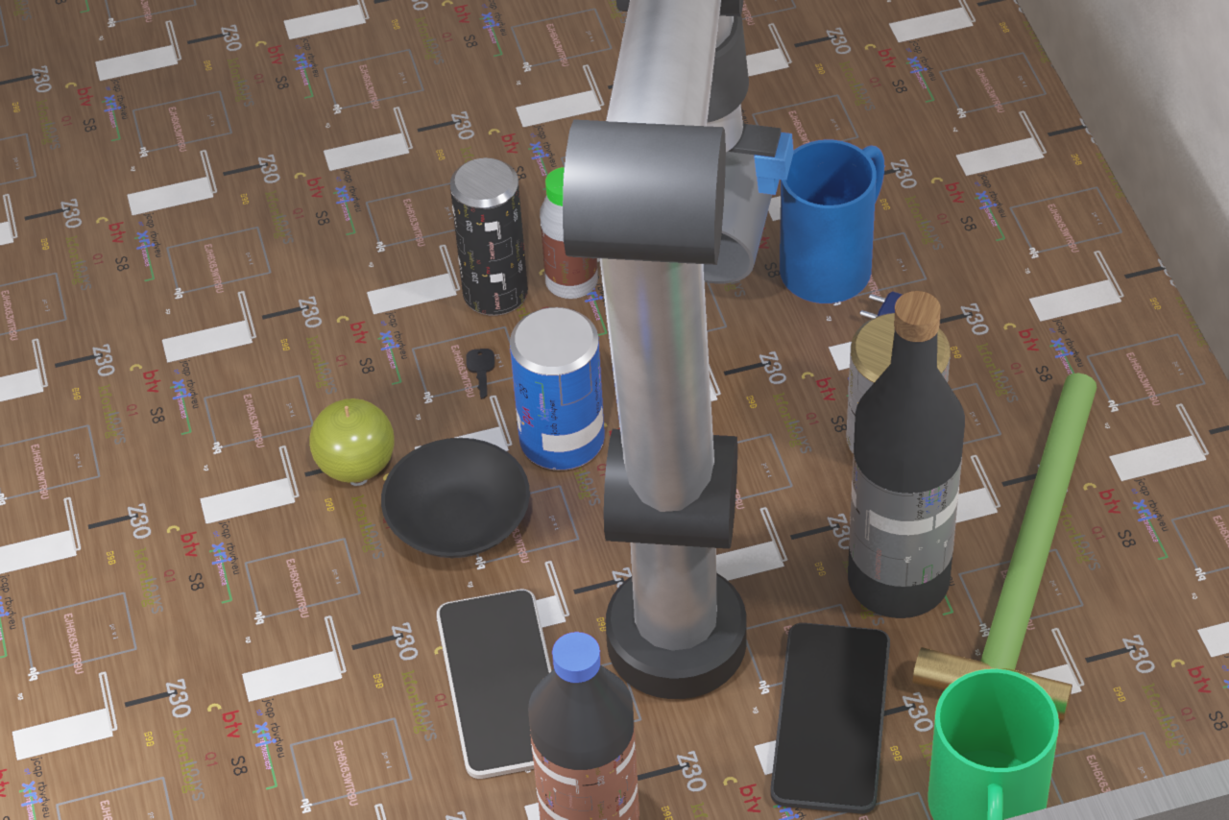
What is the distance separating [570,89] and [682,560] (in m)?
0.633

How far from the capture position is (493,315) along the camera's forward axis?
227.3 centimetres

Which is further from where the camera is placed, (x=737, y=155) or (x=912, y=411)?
(x=737, y=155)

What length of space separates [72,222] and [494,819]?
69.1 centimetres

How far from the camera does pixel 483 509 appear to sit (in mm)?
2148

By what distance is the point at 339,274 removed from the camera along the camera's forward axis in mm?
2313

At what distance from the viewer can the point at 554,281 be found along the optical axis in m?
2.277

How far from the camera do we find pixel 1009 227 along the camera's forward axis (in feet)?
7.608

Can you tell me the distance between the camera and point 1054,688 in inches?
78.74

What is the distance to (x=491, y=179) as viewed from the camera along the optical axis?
7.180 ft

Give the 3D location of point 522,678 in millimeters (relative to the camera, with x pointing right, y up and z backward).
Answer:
(-66, -194, -2044)

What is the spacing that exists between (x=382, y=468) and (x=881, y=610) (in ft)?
1.299

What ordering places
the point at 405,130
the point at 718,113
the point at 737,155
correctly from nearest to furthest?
1. the point at 718,113
2. the point at 737,155
3. the point at 405,130

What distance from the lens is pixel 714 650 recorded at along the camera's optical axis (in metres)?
2.021

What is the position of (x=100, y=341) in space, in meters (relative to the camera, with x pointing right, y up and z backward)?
(-0.414, 0.055, -2.276)

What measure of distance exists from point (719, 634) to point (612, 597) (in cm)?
8.6

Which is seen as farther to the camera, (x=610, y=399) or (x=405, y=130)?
(x=405, y=130)
